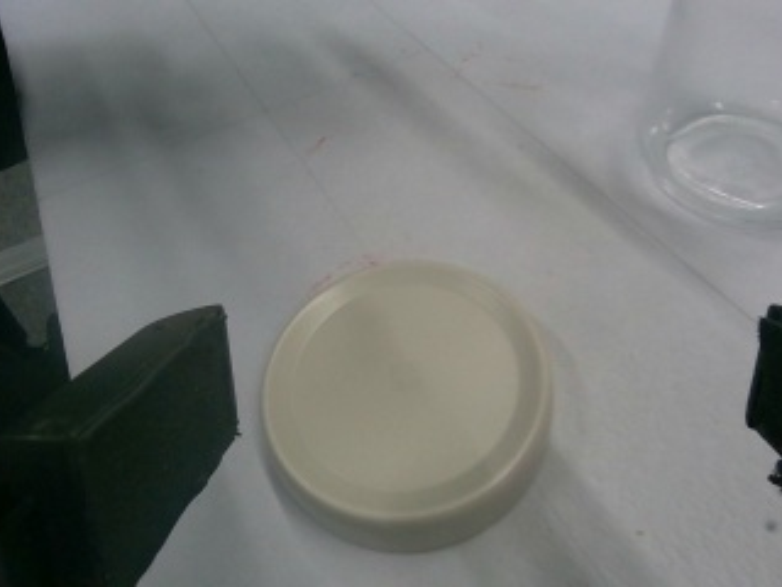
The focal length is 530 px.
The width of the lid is 7.7 cm.
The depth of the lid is 14.4 cm.
